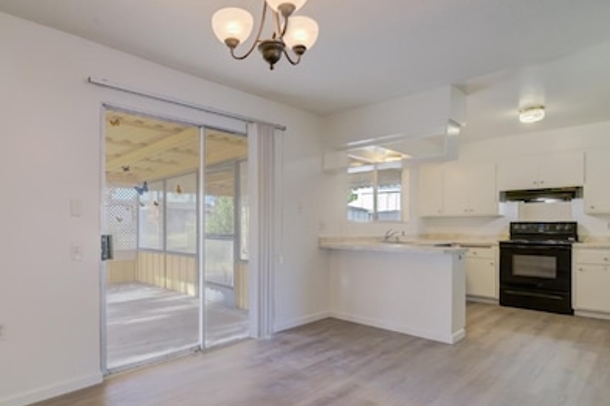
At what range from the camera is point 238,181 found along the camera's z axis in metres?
4.83

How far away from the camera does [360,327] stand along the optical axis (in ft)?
14.8

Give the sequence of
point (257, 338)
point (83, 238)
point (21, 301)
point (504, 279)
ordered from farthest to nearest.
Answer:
point (504, 279) → point (257, 338) → point (83, 238) → point (21, 301)

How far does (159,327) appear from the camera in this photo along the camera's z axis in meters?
3.93

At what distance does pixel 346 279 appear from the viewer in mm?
4913

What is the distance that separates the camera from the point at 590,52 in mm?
3565

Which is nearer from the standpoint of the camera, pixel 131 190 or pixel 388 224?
pixel 131 190

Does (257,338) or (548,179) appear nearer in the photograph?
(257,338)

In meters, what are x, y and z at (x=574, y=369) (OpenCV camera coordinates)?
(2.32, 1.51, 3.49)

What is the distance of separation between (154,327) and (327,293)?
2.38 meters

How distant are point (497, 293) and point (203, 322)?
4.84 meters

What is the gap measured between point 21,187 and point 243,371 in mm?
2307

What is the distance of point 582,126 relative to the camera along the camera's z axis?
20.0 feet

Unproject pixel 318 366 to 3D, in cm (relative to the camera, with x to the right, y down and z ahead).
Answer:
(8, 151, 319)

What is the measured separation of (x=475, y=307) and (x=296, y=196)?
11.6ft

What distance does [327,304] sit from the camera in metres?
4.99

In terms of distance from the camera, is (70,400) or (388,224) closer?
(70,400)

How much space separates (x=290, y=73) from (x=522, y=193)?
454 centimetres

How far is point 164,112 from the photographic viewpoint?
3182 millimetres

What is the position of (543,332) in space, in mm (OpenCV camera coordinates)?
(2765, 1587, 4686)

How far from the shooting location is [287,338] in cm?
396

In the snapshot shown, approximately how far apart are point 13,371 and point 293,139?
3.70m

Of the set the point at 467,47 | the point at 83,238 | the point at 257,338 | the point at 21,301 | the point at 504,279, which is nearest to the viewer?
the point at 21,301
